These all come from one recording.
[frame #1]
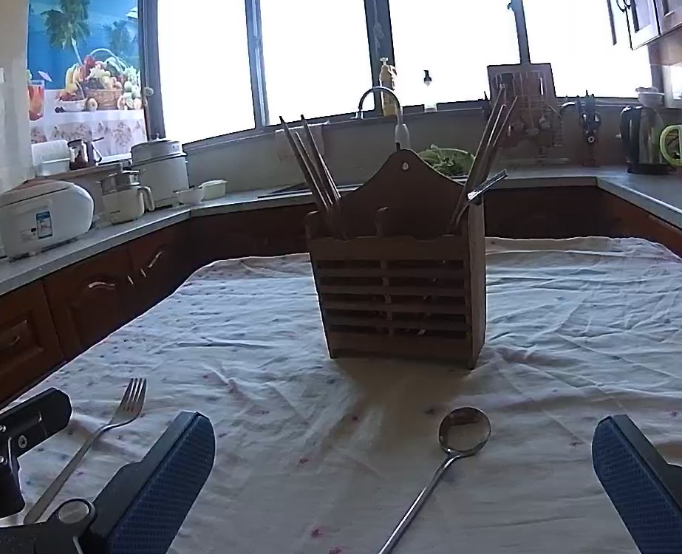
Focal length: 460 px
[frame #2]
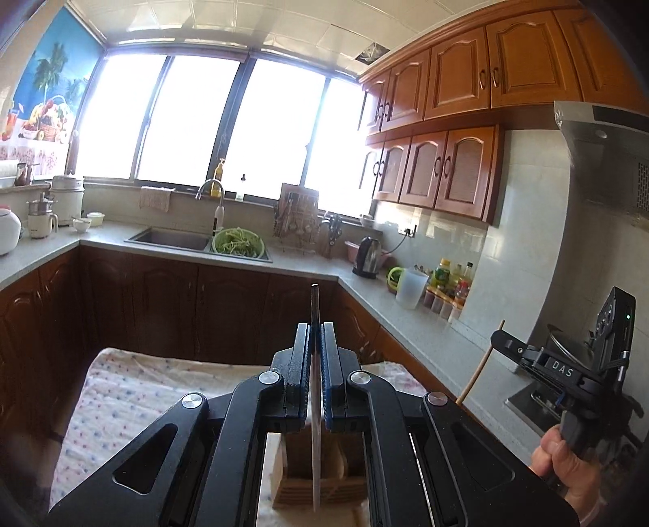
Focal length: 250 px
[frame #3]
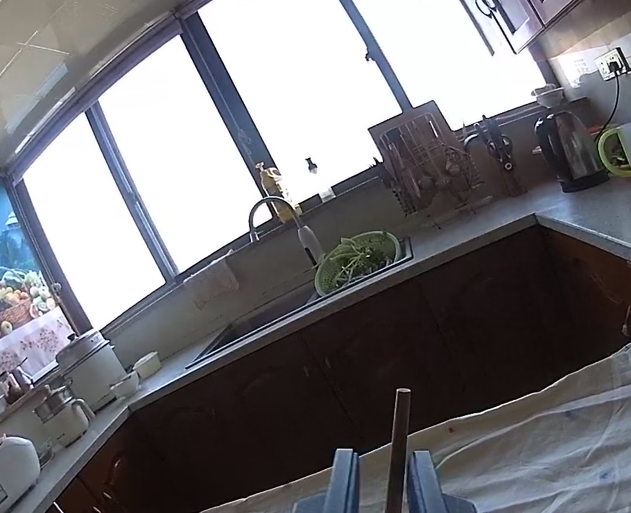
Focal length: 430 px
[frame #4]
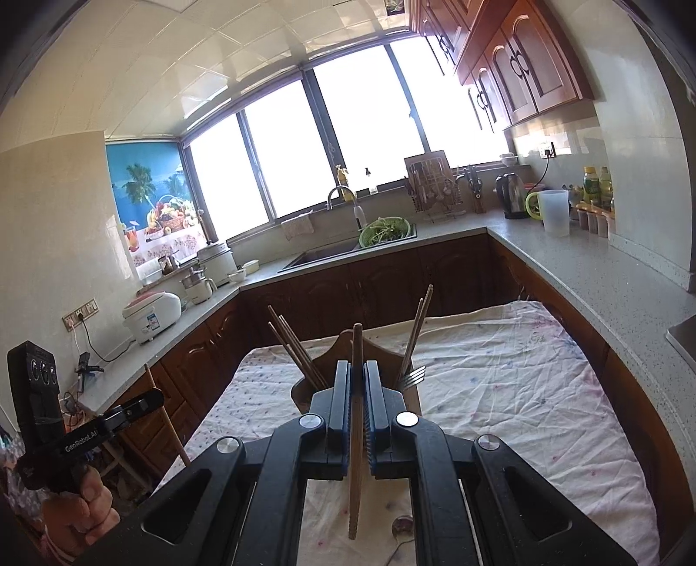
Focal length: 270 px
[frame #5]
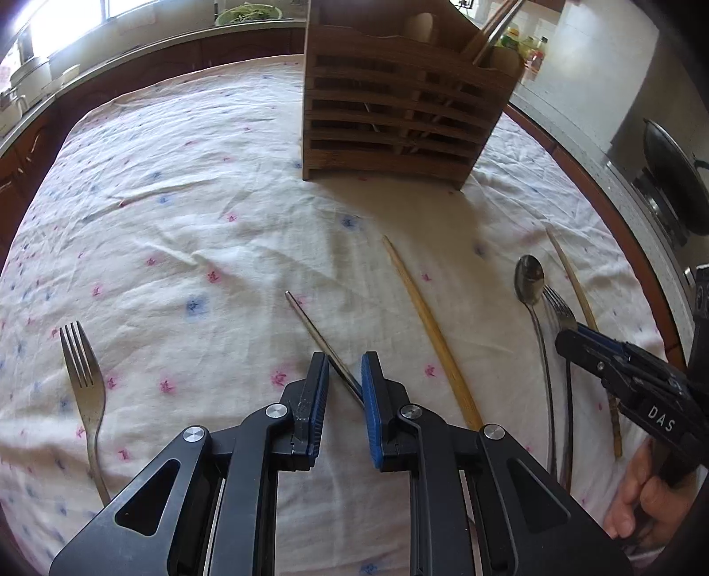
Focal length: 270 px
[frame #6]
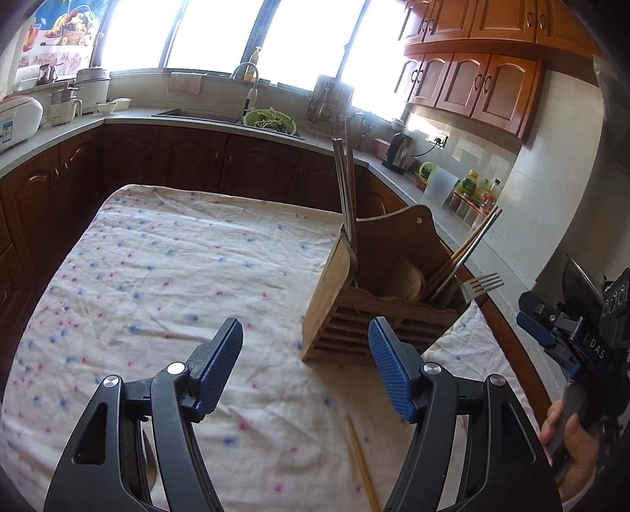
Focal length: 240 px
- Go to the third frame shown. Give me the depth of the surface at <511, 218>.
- The distance between the lens and the surface at <511, 218> is 1.045 m.
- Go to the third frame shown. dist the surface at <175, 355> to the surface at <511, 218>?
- The surface at <511, 218> lies at a distance from the surface at <175, 355> of about 1.429 m.
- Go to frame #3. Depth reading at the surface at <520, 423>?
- The camera sees the surface at <520, 423> at a depth of 0.354 m.
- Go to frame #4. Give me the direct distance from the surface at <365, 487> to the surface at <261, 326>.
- The 3D distance between the surface at <365, 487> and the surface at <261, 326> comes to 1.458 m.
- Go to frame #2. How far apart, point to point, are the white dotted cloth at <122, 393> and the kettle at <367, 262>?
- The direct distance between the white dotted cloth at <122, 393> and the kettle at <367, 262> works out to 1.305 m.
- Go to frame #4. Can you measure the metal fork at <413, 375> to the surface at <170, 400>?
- The direct distance between the metal fork at <413, 375> and the surface at <170, 400> works out to 1.132 m.
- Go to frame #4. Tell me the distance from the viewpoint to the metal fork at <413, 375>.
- The depth of the metal fork at <413, 375> is 0.300 m.
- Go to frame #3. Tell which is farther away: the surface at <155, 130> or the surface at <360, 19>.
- Between the surface at <360, 19> and the surface at <155, 130>, the one that lies farther from the camera is the surface at <155, 130>.
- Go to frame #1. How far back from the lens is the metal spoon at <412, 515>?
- Looking through the camera, the metal spoon at <412, 515> is about 0.223 m away.
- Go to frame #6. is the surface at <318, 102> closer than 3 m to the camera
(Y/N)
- Y
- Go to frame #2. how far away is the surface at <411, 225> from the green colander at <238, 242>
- A string stretched from the green colander at <238, 242> to the surface at <411, 225> would measure 1.133 m.
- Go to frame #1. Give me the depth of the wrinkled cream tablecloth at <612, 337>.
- Looking through the camera, the wrinkled cream tablecloth at <612, 337> is about 0.366 m away.
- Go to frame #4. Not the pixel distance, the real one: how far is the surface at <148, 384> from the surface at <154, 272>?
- The surface at <148, 384> and the surface at <154, 272> are 0.990 m apart.
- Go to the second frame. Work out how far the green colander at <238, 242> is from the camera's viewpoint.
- The green colander at <238, 242> lies at roughly 1.383 m from the camera.
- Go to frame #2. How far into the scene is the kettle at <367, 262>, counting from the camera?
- The image puts the kettle at <367, 262> at a depth of 1.411 m.
